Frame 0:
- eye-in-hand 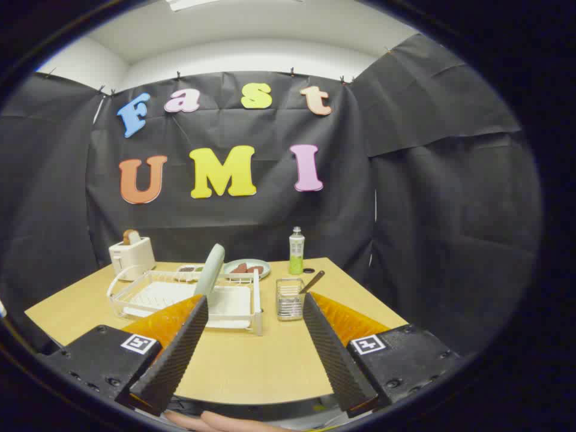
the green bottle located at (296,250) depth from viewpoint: 0.765 metres
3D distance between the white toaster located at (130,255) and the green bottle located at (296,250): 0.657 metres
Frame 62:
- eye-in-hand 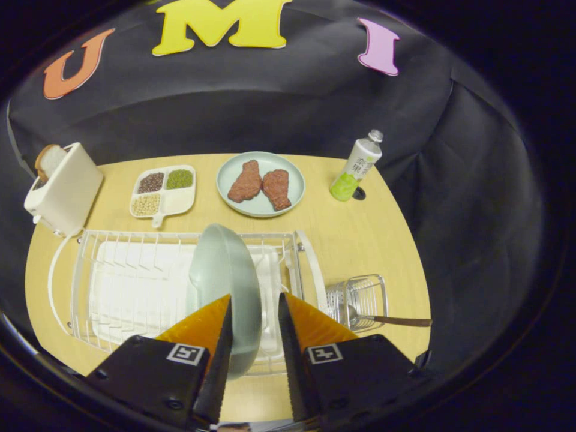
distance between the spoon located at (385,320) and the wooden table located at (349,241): 0.234 metres
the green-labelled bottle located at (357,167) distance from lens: 0.392 metres
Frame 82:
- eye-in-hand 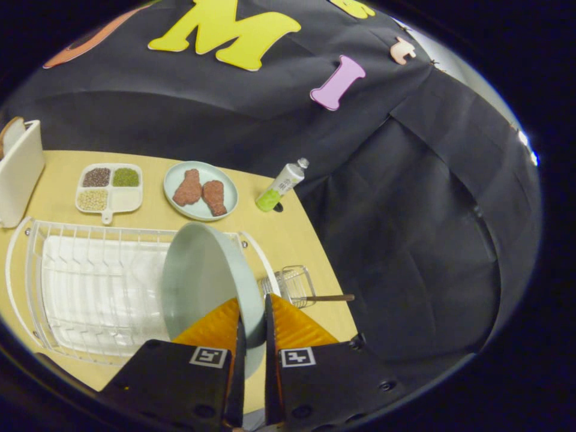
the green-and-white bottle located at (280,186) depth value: 0.528 metres
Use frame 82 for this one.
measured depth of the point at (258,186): 0.684 metres
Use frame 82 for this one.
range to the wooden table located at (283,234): 0.593 metres
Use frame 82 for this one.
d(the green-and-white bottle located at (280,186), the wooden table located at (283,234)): 0.171 metres
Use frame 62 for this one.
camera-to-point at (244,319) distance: 0.109 metres
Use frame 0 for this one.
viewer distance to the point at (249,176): 1.000 metres
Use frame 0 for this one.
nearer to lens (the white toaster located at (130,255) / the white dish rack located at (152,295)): the white dish rack
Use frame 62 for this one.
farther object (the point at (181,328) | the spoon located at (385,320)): the spoon located at (385,320)
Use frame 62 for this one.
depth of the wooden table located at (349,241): 0.425 metres
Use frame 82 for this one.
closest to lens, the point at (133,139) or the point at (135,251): the point at (135,251)
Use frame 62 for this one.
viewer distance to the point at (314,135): 0.618 metres
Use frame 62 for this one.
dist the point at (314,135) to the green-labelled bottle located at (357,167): 0.305 metres
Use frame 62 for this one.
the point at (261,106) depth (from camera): 0.479 metres
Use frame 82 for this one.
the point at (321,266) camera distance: 0.603 metres
